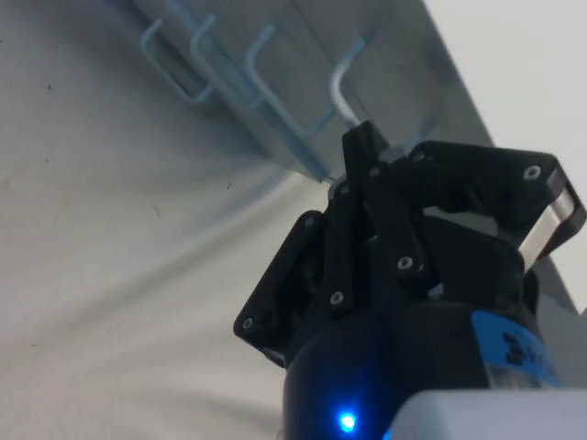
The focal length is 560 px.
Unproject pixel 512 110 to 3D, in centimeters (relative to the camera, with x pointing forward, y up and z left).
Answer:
(23.5, 5.0, -9.1)

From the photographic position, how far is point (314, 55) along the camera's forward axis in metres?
0.287

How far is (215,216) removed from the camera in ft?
1.873

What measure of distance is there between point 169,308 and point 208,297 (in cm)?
4.4

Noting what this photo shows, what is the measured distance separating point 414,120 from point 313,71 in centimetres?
6.8

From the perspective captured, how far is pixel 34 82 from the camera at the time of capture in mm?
440

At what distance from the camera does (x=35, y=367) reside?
52.2 cm

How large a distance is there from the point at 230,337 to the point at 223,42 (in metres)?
0.362

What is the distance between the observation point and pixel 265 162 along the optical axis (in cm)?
58.1

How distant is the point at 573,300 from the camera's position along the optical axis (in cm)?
33.4

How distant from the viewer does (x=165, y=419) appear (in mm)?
626

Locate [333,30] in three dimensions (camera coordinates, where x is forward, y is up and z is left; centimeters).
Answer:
(25.1, 8.9, -1.7)

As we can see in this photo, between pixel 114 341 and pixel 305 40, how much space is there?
1.286 feet

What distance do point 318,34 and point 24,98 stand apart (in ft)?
0.934

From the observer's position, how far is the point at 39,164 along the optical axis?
1.520 feet

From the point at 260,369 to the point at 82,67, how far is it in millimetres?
398

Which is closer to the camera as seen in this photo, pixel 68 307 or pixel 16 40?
pixel 16 40

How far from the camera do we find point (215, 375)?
2.113 ft

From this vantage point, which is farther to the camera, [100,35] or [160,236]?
[160,236]

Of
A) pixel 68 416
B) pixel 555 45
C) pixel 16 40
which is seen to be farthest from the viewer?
pixel 68 416

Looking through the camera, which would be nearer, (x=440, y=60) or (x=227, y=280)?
(x=440, y=60)

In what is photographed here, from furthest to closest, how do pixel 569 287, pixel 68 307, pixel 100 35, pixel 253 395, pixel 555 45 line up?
pixel 253 395
pixel 68 307
pixel 100 35
pixel 569 287
pixel 555 45

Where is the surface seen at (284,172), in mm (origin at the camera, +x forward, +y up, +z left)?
(599, 61, 11)
